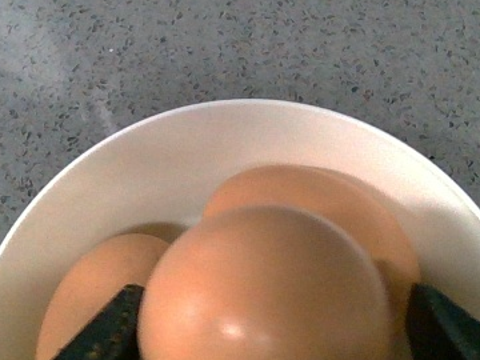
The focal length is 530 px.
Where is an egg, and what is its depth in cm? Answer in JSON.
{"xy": [264, 322], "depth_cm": 7.7}
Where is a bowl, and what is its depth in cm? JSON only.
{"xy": [146, 180], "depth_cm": 13.9}
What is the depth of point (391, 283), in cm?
11.8
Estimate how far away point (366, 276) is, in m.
0.086
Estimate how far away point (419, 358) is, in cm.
9.4
